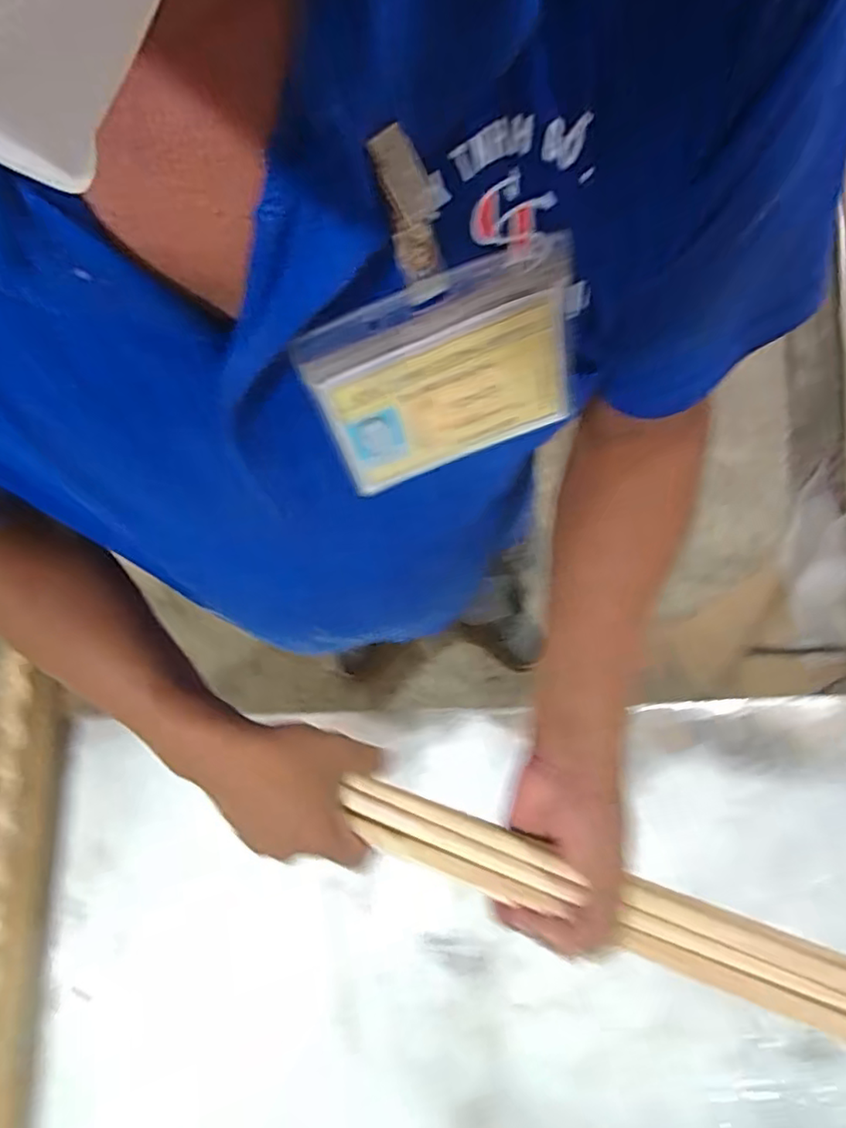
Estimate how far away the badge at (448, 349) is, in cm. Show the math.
Opposite edges: (295, 369), (572, 262)
Actual size ≈ 11.2 cm
Apparent size = √((572 - 295)² + (369 - 262)²) = 297 px
Focal length ≈ 620 px
Distance = focal length × actual size / apparent size = 620 × 11.2 / 297 = 23.4 cm
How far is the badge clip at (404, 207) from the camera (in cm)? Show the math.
Opposite edges: (391, 124), (435, 293)
Actual size ≈ 5.1 cm
Apparent size = √((435 - 391)² + (293 - 124)²) = 175 px
Distance = focal length × actual size / apparent size = 620 × 5.1 / 175 = 18.1 cm
